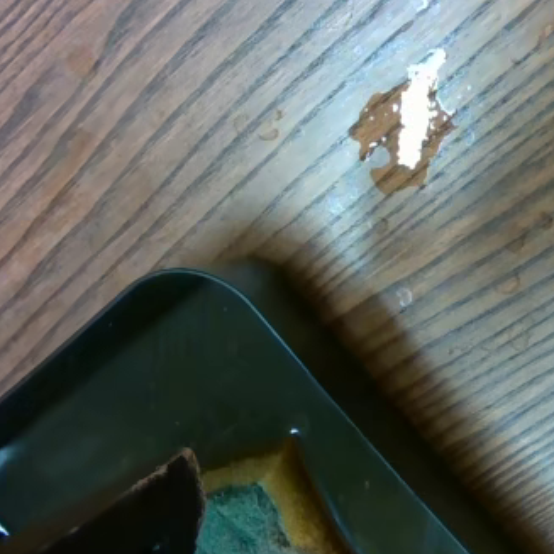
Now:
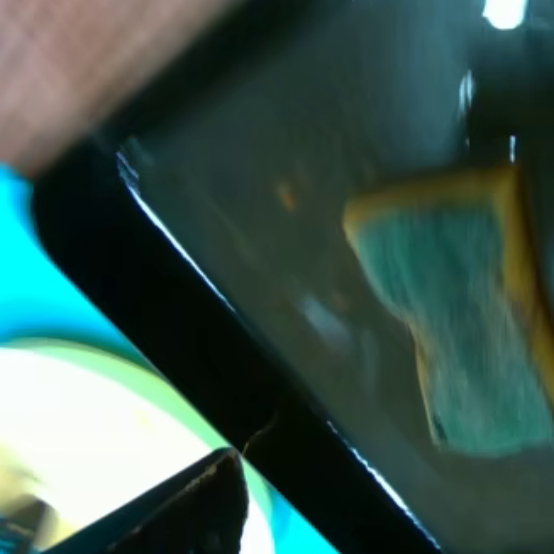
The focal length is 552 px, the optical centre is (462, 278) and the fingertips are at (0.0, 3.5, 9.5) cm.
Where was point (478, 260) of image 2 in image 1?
[261, 537]
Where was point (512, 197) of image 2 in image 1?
[283, 477]
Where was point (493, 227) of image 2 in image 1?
[269, 506]
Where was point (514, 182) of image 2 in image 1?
[286, 462]
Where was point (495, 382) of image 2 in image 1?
out of view
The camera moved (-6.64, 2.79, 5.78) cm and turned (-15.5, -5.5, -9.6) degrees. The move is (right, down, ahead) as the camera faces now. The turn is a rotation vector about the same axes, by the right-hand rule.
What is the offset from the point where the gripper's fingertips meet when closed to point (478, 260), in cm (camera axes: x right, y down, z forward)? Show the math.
In image 1: (261, 537)
Lens distortion: small
Without the rotation = (261, 537) rotated by (15.5, 5.5, 9.6) degrees = (307, 339)
Parallax in x = 307 - 478 = -171 px
Pixels from centre = 307 - 462 = -155 px
Depth = (focal length * move right - pixels from centre * move ahead) / parallax = (552 * (-6.64) - (-155) * 5.78) / (-171) = (-3665.28 - (-895.9)) / (-171) = -2769.38 / (-171) = 16.2 cm
Right of the camera = (x - centre x) * depth / focal length = (478 - 462) * 16.2 / 552 = 0.5 cm
Down from the camera = (y - centre y) * depth / focal length = (260 - 278) * 16.2 / 552 = -0.5 cm
From the fingertips = (right, down, depth) - fingertips = (0.5, -0.5, 16.2) - (0.0, 3.5, 9.5) = (0.5, -4.0, 6.7) cm
Would the fingertips close on that exact spot? no
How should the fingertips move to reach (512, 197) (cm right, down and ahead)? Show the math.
In image 1: (283, 477)
Lens distortion: small
Without the rotation = (283, 477) rotated by (15.5, 5.5, 9.6) degrees = (331, 292)
Parallax in x = 331 - 512 = -181 px
Pixels from centre = 331 - 462 = -131 px
Depth = (focal length * move right - pixels from centre * move ahead) / parallax = (552 * (-6.64) - (-131) * 5.78) / (-181) = (-3665.28 - (-757.18)) / (-181) = -2908.1 / (-181) = 16.1 cm
Right of the camera = (x - centre x) * depth / focal length = (512 - 462) * 16.1 / 552 = 1.5 cm
Down from the camera = (y - centre y) * depth / focal length = (197 - 278) * 16.1 / 552 = -2.4 cm
From the fingertips = (right, down, depth) - fingertips = (1.5, -2.4, 16.1) - (0.0, 3.5, 9.5) = (1.5, -5.9, 6.6) cm
Would the fingertips close on that exact spot? no
